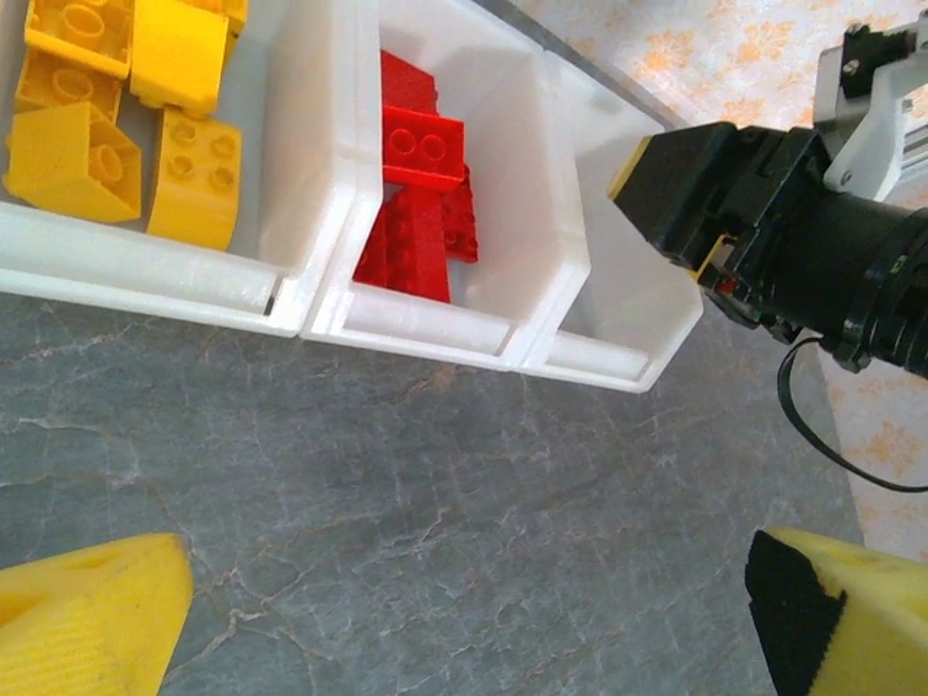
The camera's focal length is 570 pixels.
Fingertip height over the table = 16.2 cm.
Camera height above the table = 24.1 cm.
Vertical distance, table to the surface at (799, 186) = 17.6 cm.
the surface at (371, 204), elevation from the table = 7.9 cm.
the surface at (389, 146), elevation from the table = 4.7 cm.
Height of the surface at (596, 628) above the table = 0.0 cm.
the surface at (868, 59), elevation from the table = 20.6 cm.
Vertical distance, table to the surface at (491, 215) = 3.5 cm.
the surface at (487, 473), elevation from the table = 0.0 cm.
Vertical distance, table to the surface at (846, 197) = 18.6 cm.
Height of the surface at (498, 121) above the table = 4.9 cm.
